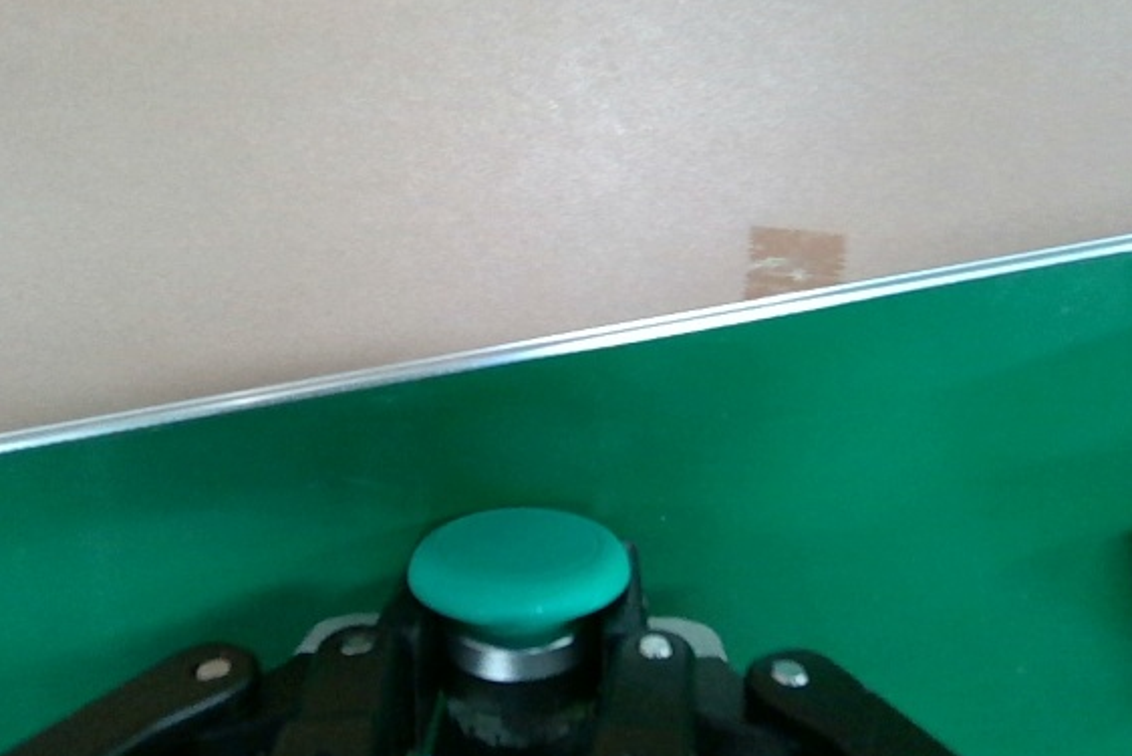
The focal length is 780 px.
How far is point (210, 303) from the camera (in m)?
0.215
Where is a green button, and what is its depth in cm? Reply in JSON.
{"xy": [520, 577], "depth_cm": 13.3}
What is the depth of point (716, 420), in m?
0.158
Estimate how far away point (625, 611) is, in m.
0.129
